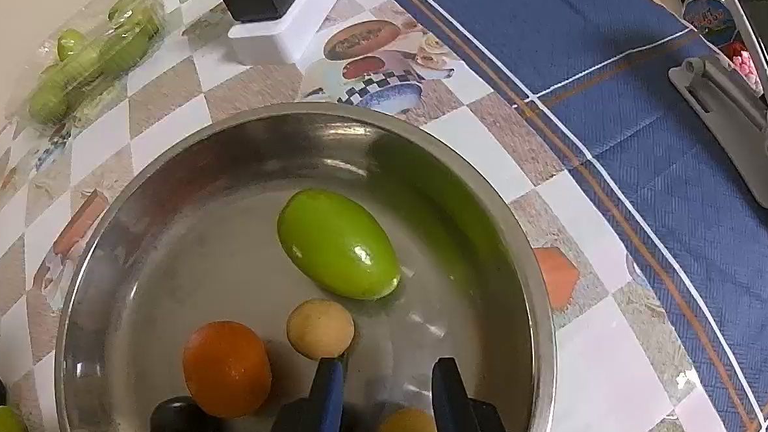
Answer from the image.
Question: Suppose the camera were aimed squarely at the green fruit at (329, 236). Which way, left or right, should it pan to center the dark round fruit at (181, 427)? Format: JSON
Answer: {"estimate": "left"}

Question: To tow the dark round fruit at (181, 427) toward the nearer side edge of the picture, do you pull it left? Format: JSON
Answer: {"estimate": "yes"}

